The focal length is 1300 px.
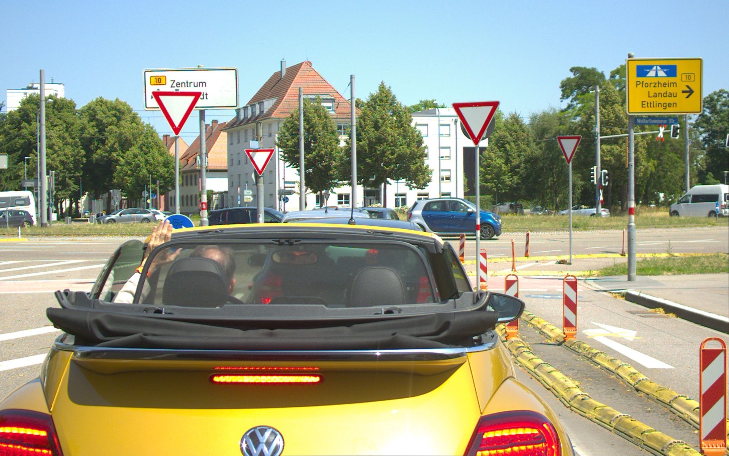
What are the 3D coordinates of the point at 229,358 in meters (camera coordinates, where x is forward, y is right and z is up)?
(3.64, -0.37, -0.37)

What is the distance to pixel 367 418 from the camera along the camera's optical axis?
3.42 meters

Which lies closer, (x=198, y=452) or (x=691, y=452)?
(x=198, y=452)

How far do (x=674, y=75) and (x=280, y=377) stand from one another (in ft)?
76.1

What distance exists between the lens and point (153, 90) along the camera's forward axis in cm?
2495

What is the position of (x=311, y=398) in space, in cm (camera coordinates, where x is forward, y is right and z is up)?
(348, -13, -46)

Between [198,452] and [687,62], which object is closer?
[198,452]

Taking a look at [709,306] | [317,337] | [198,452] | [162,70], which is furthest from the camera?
[162,70]

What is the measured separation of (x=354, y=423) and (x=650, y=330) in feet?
44.6

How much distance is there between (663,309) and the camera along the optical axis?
19967mm

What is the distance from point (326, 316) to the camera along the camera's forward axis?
4645 mm

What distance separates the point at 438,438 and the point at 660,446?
5.01 metres

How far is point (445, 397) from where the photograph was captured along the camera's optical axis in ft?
11.6

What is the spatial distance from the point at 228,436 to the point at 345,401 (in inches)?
12.9

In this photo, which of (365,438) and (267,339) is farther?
(267,339)

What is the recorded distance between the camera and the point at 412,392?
3.50m

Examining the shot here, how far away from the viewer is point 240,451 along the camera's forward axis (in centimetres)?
336

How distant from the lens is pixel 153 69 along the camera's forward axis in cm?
2510

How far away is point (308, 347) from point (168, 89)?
2211cm

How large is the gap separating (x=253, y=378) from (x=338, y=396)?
9.2 inches

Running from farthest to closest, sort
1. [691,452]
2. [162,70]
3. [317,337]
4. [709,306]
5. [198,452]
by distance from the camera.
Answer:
[162,70]
[709,306]
[691,452]
[317,337]
[198,452]

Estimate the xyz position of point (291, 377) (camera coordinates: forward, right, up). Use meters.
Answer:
(3.43, -0.19, -0.40)

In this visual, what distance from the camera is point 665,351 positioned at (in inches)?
553
